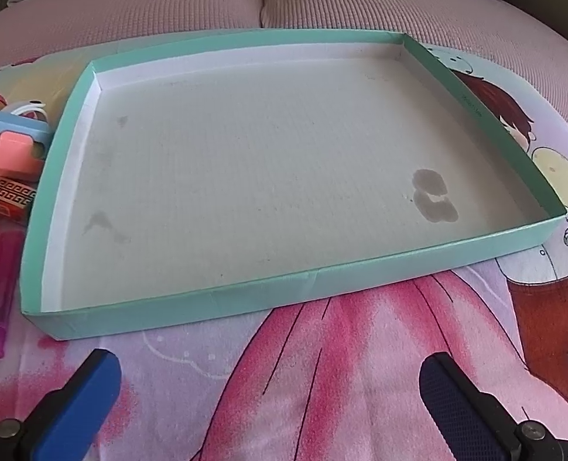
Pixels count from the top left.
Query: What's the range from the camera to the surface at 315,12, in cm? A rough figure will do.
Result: 43 cm
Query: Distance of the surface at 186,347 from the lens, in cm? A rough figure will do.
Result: 15 cm
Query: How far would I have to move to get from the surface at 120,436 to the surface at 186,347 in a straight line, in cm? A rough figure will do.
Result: 5 cm
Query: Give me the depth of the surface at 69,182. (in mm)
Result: 196 mm
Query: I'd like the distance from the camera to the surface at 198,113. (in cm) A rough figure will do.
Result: 24 cm
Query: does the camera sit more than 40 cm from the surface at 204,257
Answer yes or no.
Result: no
